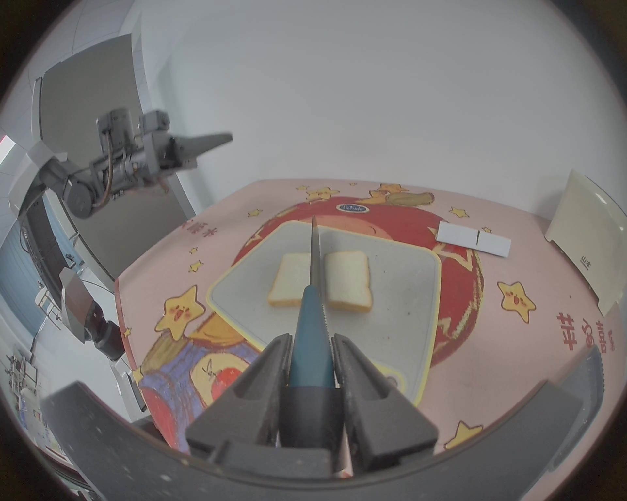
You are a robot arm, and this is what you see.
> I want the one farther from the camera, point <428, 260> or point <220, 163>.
Of point <428, 260> and point <220, 163>, the camera is farther from point <220, 163>.
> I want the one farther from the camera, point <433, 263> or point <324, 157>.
Of point <433, 263> and point <324, 157>, the camera is farther from point <324, 157>.
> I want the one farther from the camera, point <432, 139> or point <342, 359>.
Of point <432, 139> and point <342, 359>, the camera is farther from point <432, 139>.
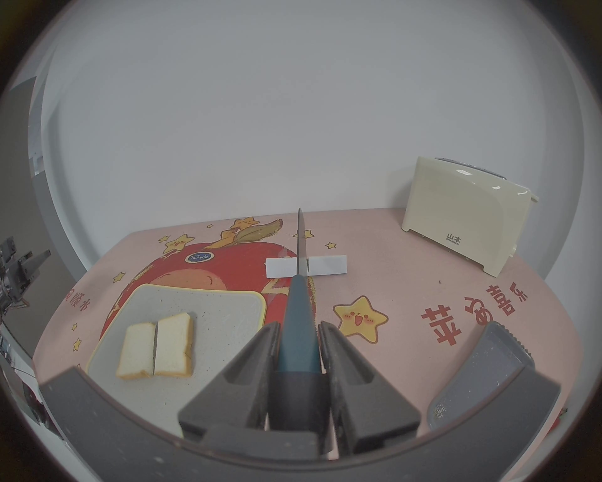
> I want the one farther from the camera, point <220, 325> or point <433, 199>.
Of point <220, 325> and point <433, 199>, the camera is farther from point <433, 199>.
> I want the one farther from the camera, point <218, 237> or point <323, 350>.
Of point <218, 237> and point <323, 350>, the camera is farther from point <218, 237>.
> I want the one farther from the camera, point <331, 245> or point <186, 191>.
Of point <331, 245> and point <186, 191>, the camera is farther from point <186, 191>.
